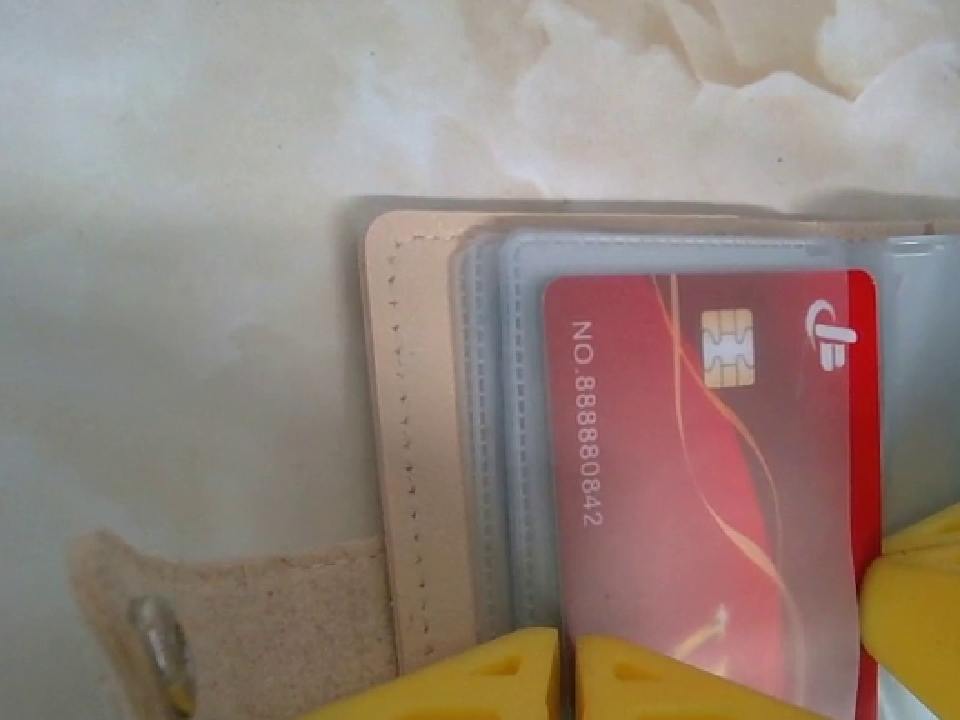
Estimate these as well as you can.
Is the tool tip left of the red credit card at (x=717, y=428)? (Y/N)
Y
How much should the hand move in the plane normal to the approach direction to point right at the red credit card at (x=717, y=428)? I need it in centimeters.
2.1 centimeters right, then 2.5 centimeters up
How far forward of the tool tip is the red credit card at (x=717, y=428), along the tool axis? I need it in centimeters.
2.1 centimeters
